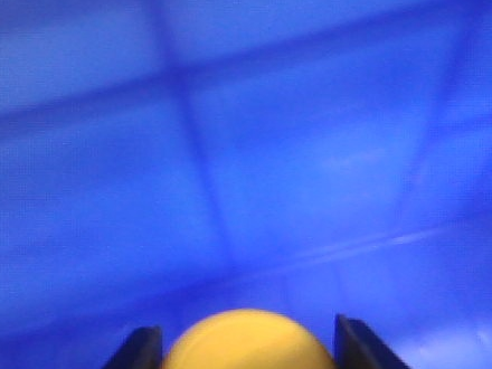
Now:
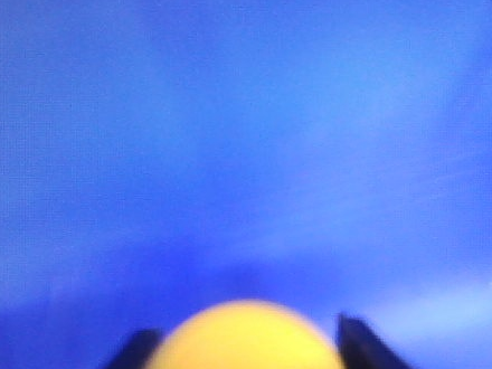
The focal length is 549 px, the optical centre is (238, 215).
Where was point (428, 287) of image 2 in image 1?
hidden
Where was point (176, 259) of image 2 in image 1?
hidden
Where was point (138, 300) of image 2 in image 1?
out of view
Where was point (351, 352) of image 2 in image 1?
on the gripper
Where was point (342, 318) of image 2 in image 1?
on the gripper
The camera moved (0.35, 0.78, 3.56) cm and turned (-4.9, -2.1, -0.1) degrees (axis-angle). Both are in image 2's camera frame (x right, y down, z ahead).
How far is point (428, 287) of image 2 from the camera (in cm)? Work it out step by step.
Match in image 1: hidden, so can't triangulate
Estimated depth ≈ 17.5 cm
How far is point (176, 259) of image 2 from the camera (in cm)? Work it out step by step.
Match in image 1: hidden, so can't triangulate
Estimated depth ≈ 18.7 cm
